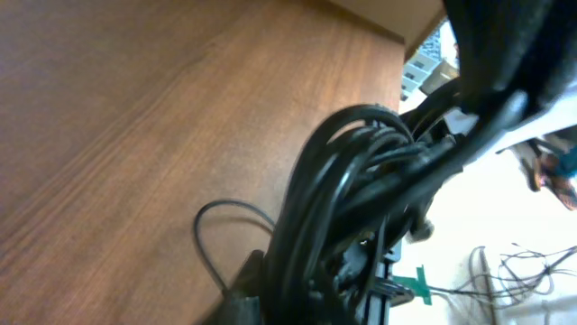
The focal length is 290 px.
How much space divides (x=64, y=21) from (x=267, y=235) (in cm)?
47.0

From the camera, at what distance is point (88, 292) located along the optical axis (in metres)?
0.284

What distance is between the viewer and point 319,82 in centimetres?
57.5

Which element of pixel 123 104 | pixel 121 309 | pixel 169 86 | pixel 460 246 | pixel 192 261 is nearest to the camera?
pixel 121 309

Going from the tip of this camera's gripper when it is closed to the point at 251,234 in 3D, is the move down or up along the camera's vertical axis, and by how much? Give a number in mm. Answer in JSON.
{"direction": "down", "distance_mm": 55}

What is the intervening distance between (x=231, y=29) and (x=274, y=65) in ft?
0.399

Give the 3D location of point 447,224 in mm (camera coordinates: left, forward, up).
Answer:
(-888, 1632, -343)

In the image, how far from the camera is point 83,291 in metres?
0.283

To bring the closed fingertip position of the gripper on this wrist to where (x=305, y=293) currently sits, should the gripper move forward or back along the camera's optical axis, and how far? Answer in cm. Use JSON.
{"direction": "back", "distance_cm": 1.7}

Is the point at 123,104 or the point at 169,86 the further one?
the point at 169,86

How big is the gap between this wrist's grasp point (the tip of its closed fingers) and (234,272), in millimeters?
264

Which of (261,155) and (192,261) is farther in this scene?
(261,155)

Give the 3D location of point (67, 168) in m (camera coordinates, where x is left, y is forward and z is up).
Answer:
(0.261, 0.341, -0.006)

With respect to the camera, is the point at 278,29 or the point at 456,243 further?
the point at 456,243

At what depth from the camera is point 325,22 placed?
0.719 meters

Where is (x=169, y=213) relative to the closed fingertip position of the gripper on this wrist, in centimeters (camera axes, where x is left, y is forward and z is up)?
(14.2, 25.4, -2.7)

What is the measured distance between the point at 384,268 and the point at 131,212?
31.8 cm

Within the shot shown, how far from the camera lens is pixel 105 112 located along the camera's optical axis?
15.62 inches

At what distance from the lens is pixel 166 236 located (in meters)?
0.334

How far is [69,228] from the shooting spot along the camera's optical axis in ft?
1.011

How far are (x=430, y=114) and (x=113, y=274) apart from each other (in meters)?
0.374

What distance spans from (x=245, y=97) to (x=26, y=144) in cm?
29.5

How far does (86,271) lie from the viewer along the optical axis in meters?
0.292

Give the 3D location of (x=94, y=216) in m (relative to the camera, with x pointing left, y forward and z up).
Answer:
(0.216, 0.322, -0.059)

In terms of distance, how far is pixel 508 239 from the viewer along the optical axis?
170.0 cm

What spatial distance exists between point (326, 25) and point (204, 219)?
1.866 feet

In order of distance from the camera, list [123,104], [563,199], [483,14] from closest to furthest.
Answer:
[483,14]
[123,104]
[563,199]
